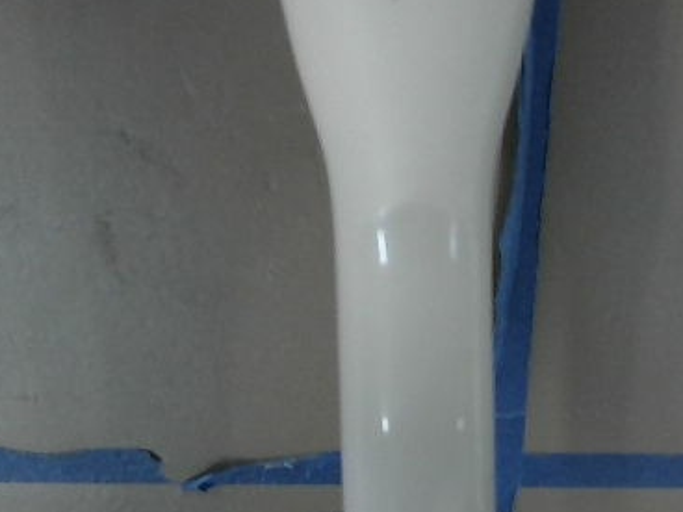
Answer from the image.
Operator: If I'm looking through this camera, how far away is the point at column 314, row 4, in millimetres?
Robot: 129 mm
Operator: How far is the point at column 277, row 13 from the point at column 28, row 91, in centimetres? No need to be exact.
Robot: 6 cm
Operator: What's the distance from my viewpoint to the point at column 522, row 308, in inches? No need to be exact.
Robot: 8 in
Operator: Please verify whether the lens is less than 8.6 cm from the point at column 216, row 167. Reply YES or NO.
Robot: NO
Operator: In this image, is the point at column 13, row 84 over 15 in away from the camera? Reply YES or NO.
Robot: NO
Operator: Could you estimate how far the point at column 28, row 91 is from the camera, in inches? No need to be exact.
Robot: 7 in
